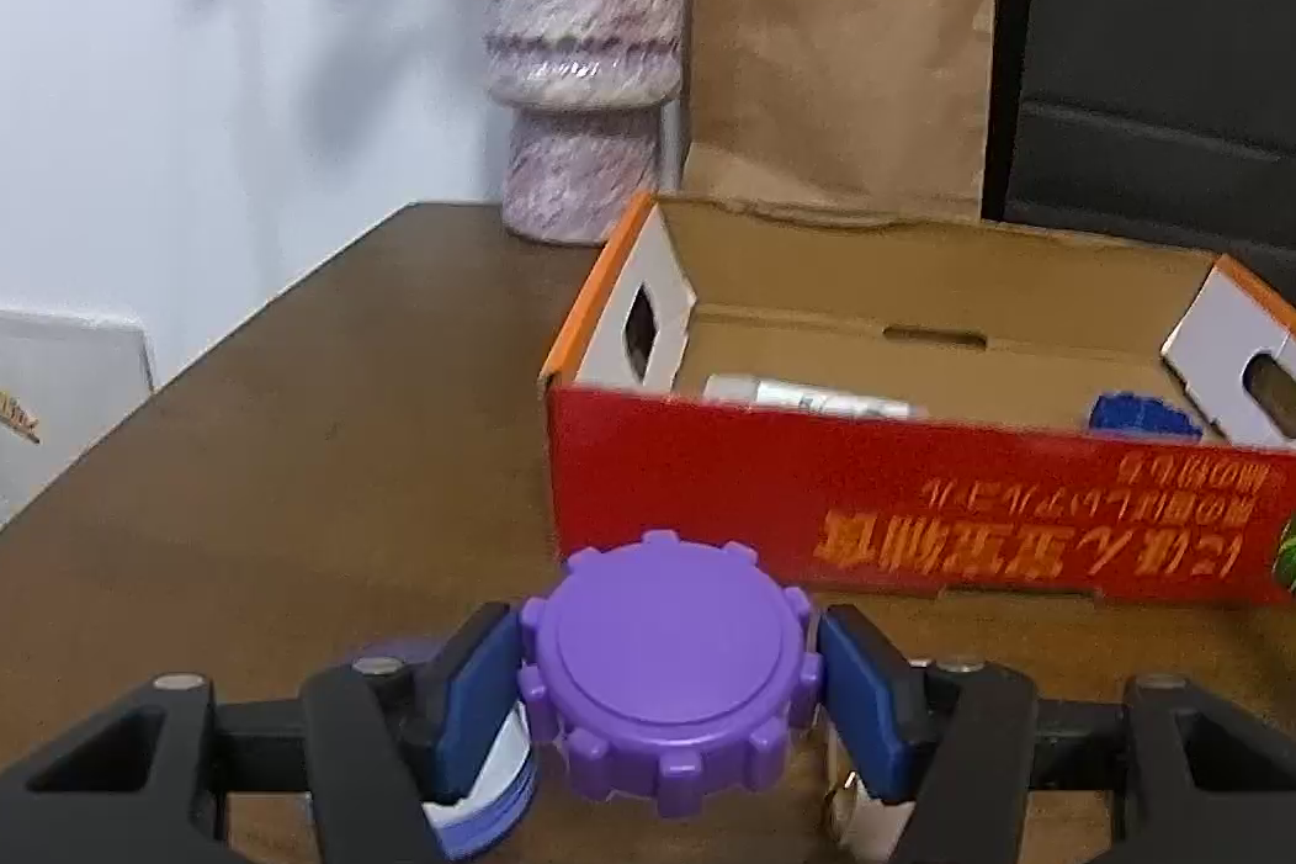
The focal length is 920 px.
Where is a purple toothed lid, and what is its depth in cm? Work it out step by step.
Pixel: (669, 672)
Edges: (526, 648), (813, 701)
Size in the image = sqrt((813 - 526)^2 + (701 - 648)^2) = 292 px
Actual size: about 4.5 cm
Distance = focal length * actual size / size in the image = 920 * 4.5 / 292 = 14.2 cm
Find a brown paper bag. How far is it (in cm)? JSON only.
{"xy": [842, 35], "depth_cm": 55.9}
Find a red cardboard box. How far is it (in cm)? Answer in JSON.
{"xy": [977, 503], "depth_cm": 27.7}
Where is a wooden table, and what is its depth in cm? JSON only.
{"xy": [250, 515], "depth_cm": 32.5}
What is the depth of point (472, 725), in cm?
11.0
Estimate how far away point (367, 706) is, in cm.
9.3
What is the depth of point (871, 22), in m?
0.552
